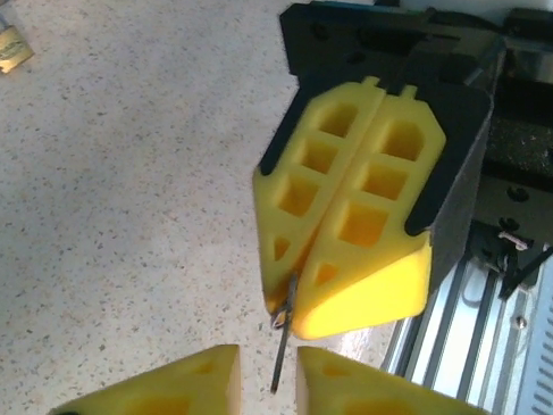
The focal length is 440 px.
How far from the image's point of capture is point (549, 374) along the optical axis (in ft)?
1.219

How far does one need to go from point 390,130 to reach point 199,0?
369mm

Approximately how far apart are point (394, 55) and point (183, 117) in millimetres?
270

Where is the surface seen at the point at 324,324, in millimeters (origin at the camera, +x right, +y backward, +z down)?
(12, -110, 29)

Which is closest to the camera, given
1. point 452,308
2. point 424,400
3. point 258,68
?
point 424,400

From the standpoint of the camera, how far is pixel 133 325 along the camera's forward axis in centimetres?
30.3

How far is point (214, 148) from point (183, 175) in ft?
0.118

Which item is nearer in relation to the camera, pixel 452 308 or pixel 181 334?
pixel 181 334

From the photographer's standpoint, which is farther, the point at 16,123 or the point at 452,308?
the point at 452,308

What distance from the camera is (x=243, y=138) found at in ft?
1.238

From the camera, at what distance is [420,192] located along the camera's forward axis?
101 mm

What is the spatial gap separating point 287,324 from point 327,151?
45mm

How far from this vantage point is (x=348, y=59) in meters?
0.130

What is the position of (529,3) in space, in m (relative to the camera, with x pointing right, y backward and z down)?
(0.069, -0.121, -0.055)

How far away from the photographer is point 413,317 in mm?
360

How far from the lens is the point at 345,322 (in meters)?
0.111

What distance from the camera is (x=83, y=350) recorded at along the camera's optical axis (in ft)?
0.951
